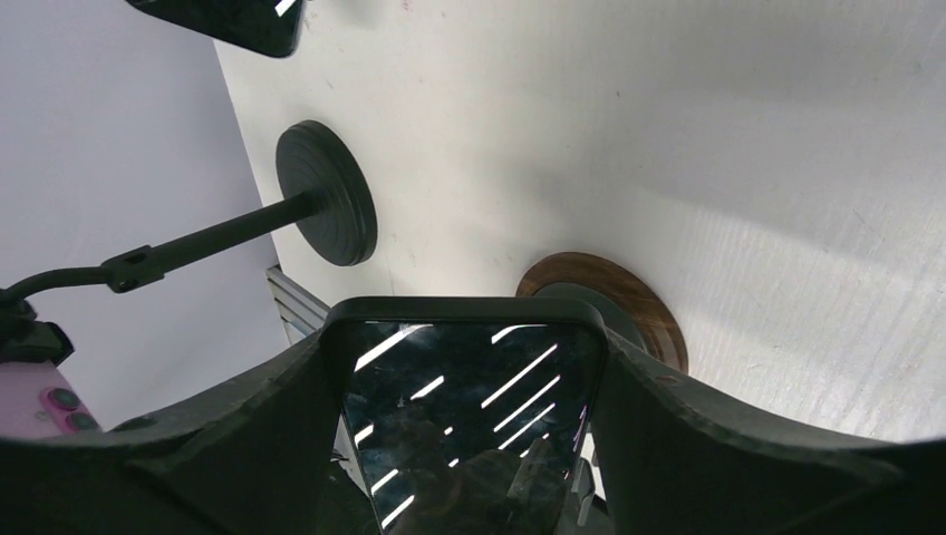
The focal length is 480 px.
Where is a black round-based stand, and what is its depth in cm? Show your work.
Position in the image: (317, 166)
Edge pixels: (296, 125), (358, 262)
Span in the image = √((358 − 296)² + (262 − 125)²) = 150 px
Physical span ≈ 10.6 cm
Depth = focal length × physical span / span in the image = 480 × 10.6 / 150 = 33.9 cm
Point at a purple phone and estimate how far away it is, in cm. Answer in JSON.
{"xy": [44, 412], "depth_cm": 24.8}
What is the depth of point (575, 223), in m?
0.221
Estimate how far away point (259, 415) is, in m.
0.083
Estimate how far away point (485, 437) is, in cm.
14.8
